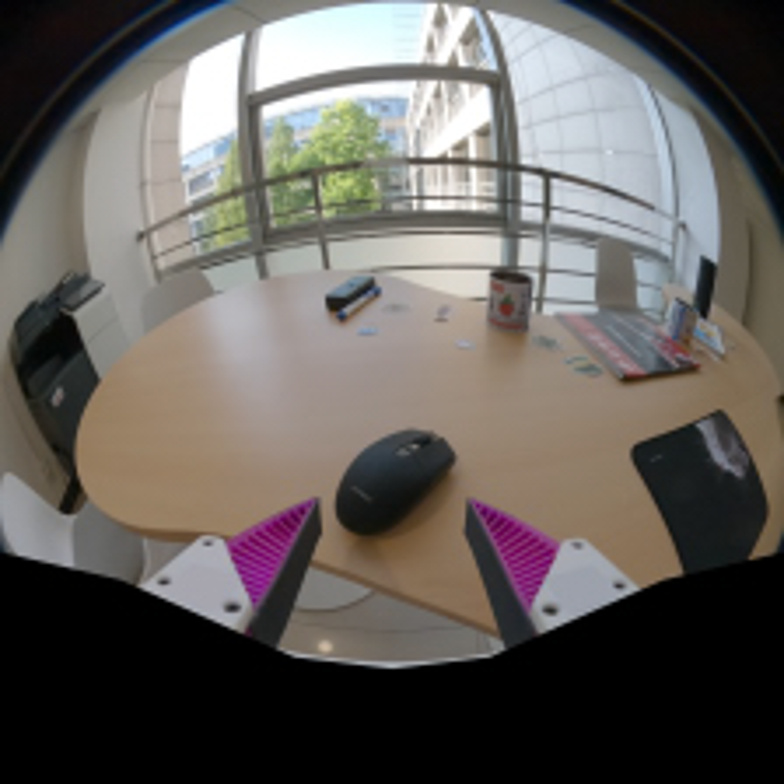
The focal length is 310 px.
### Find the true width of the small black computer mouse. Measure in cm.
Maybe 5.6 centimetres.

